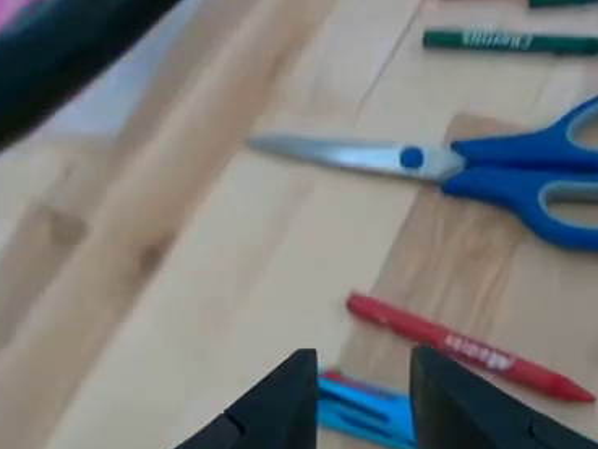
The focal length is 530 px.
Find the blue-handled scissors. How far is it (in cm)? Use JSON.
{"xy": [529, 171], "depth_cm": 21.2}
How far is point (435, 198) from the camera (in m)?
0.22
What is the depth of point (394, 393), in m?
0.18
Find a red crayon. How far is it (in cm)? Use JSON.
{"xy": [525, 373], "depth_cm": 17.5}
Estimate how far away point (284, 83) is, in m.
0.27
